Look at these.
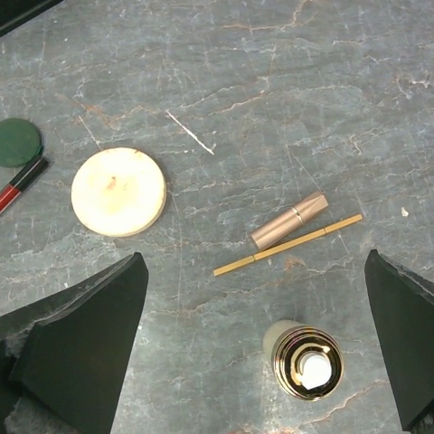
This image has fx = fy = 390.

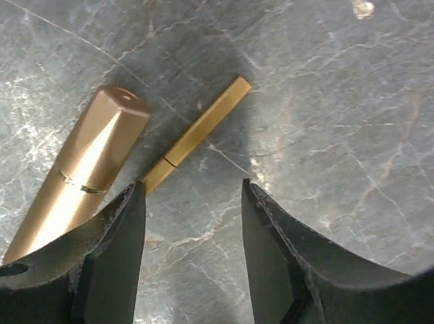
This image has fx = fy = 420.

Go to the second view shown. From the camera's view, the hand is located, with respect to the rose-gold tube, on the right.
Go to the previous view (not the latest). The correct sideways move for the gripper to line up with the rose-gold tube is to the right.
